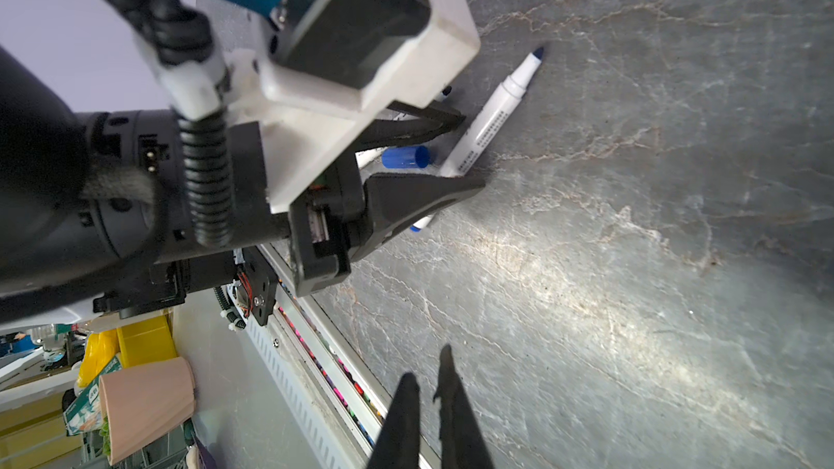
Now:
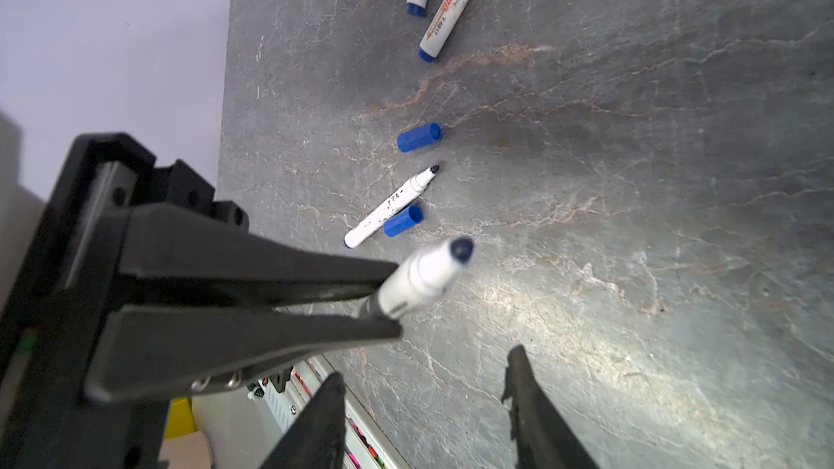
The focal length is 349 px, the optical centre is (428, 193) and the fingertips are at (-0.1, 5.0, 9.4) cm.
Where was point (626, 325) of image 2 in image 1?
[664, 278]
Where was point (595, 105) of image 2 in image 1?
[663, 11]
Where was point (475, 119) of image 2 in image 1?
[501, 30]
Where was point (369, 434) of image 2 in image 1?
[355, 371]
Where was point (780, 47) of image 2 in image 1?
out of view
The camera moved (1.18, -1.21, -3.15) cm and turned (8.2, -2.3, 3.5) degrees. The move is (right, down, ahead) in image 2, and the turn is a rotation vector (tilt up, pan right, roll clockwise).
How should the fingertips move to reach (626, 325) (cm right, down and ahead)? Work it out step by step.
Same point in image 1: (664, 278)
Lens distortion: small
Without the rotation = (664, 278) rotated by (-8.2, 2.3, -3.5) degrees = (703, 320)
Shift in x = 703 - 626 = 77 px
Pixels from centre = 703 - 428 = 275 px
Depth = (focal length · move right - pixels from centre · move ahead) / shift = (349 · 1.18 - 275 · (-3.15)) / 77 = (411.82 - (-866.25)) / 77 = 1278.07 / 77 = 16.6 cm
Right of the camera ≈ 9.4 cm
Down from the camera ≈ 5.9 cm
Offset = (right, down, depth) - fingertips = (9.4, 5.9, 16.6) - (-0.1, 5.0, 9.4) = (9.5, 0.9, 7.2) cm
Between the fingers? no
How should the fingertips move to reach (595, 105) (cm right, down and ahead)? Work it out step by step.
Same point in image 1: (663, 11)
Lens distortion: small
Without the rotation = (663, 11) rotated by (-8.2, 2.3, -3.5) degrees = (658, 53)
Shift in x = 658 - 595 = 63 px
Pixels from centre = 658 - 428 = 230 px
Depth = (focal length · move right - pixels from centre · move ahead) / shift = (349 · 1.18 - 230 · (-3.15)) / 63 = (411.82 - (-724.5)) / 63 = 1136.32 / 63 = 18.0 cm
Right of the camera ≈ 8.6 cm
Down from the camera ≈ -4.3 cm
Offset = (right, down, depth) - fingertips = (8.6, -4.3, 18.0) - (-0.1, 5.0, 9.4) = (8.7, -9.3, 8.6) cm
Between the fingers? no
